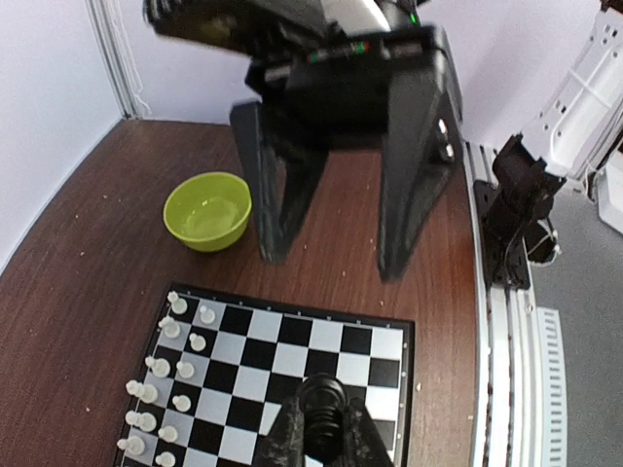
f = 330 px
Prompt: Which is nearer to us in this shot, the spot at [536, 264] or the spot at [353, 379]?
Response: The spot at [353, 379]

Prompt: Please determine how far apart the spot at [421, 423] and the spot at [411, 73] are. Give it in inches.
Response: 12.3 in

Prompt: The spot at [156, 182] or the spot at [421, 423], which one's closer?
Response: The spot at [421, 423]

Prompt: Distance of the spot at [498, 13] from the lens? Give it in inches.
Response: 14.8 in

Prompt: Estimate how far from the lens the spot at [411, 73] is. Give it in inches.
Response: 4.2 in

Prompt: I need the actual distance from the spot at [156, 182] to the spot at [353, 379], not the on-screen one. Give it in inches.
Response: 16.4 in

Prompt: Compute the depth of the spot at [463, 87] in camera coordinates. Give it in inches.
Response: 19.4 in

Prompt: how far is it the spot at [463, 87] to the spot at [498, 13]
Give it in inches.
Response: 5.9 in

